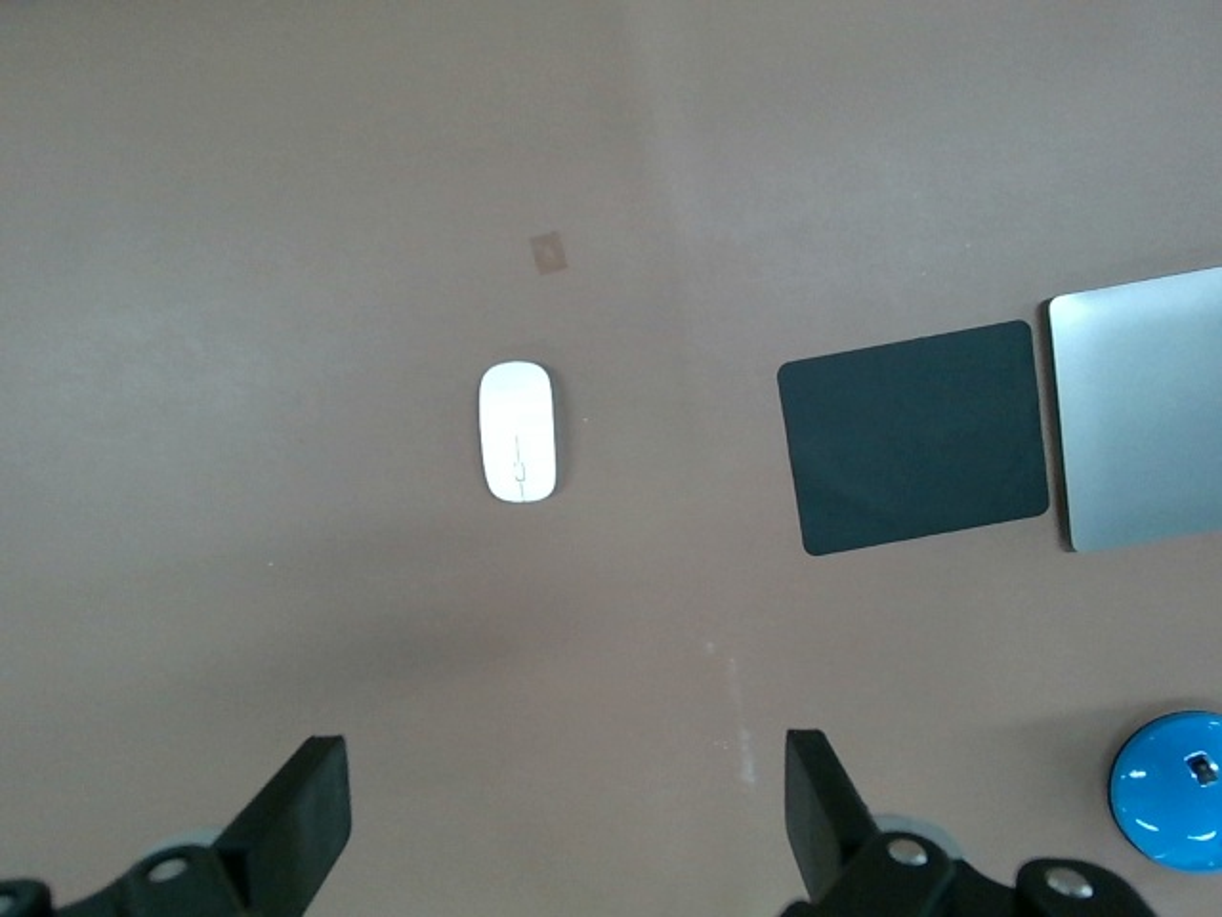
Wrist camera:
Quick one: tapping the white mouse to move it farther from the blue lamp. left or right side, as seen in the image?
right
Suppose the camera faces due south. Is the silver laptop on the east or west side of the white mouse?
west
